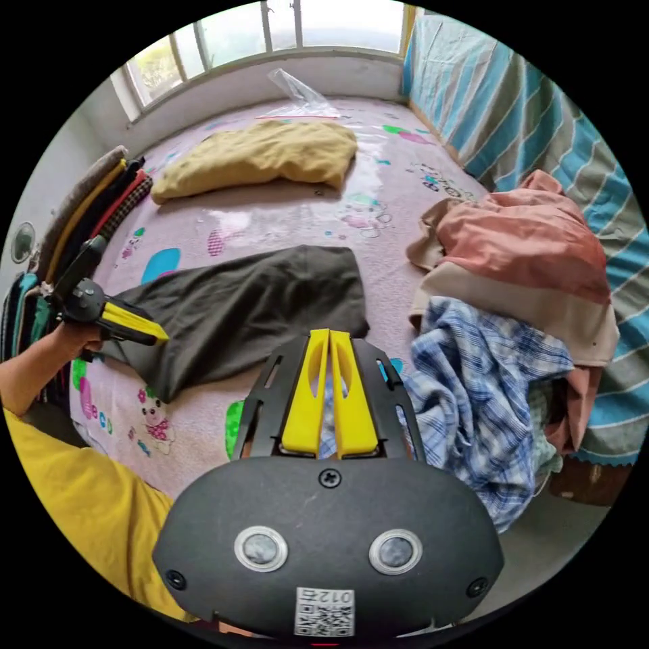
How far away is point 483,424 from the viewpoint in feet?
0.631

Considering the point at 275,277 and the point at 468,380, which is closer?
the point at 468,380

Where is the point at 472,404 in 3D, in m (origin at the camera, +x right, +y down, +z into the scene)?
(0.202, 0.101, 0.205)

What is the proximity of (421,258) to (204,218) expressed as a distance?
59.9cm

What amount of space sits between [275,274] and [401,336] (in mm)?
268

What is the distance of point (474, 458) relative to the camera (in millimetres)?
191

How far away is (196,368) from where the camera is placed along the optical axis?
1.047 ft

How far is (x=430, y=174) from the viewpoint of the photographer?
0.488m

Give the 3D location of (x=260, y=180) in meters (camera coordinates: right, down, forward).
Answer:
(-0.188, -0.436, 0.431)

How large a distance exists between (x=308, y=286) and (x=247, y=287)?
11.9 centimetres

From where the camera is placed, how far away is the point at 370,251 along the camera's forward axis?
1.282 ft

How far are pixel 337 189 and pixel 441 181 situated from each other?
1.346 ft

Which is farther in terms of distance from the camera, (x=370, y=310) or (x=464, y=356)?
(x=370, y=310)

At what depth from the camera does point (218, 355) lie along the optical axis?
328 millimetres

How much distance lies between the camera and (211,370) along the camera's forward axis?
1.065 ft

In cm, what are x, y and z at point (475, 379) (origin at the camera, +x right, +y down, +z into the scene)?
(20.4, 6.6, 20.7)

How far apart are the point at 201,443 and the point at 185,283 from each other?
1.151 ft

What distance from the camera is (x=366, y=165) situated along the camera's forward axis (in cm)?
48.7

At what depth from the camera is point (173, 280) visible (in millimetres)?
372

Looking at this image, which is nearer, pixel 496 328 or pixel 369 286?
pixel 496 328

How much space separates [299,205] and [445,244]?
365 mm
